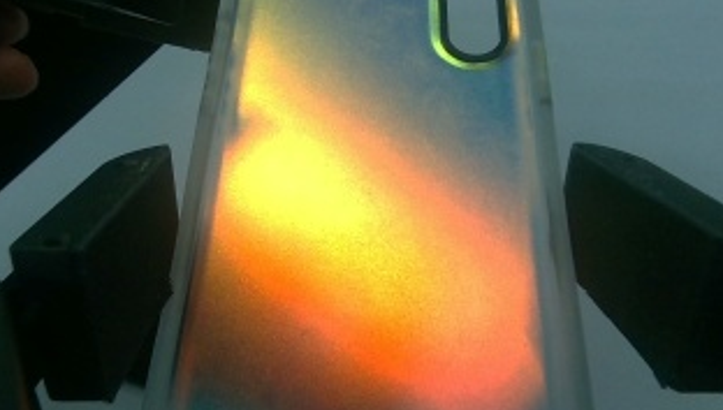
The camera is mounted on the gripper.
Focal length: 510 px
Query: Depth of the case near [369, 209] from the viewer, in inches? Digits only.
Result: 3.6
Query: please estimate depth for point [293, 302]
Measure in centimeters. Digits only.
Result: 8.8
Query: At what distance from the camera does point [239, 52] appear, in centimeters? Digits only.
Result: 10.2
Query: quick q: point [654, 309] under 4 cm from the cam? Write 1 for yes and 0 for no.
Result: 0
